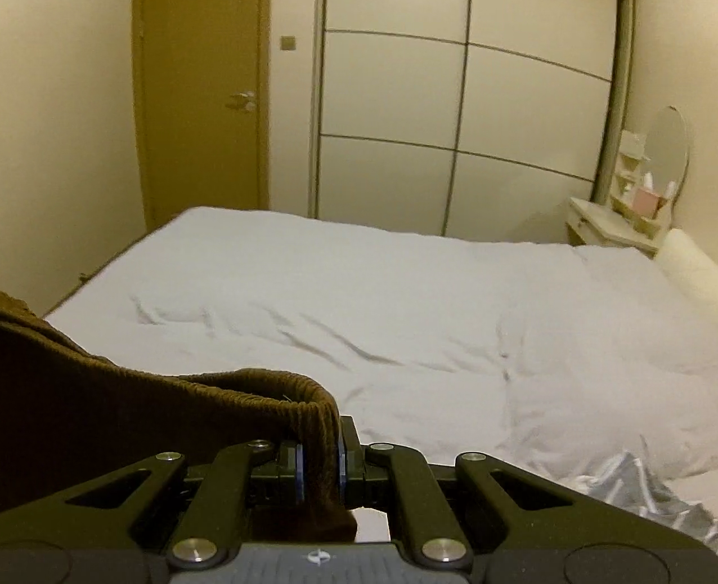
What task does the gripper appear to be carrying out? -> It seems to be handling a piece of brown fabric, perhaps to move or fold it.
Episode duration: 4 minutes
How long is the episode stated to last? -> 4 minutes
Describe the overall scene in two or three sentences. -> A black gripper holds a dark brown piece of fabric over a bed with pale, slightly wrinkled bedding. Behind the bed are a closed wooden-coloured door and a large white paneled wardrobe. A small white vanity with a mirror stands in the corner on the right.
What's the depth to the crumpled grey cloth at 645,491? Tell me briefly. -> Around 1.9 feet.
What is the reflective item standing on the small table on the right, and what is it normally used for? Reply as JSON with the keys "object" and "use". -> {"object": "mirror", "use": "looking at one's reflection, such as when grooming or applying makeup"}
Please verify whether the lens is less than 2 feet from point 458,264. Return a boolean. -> false
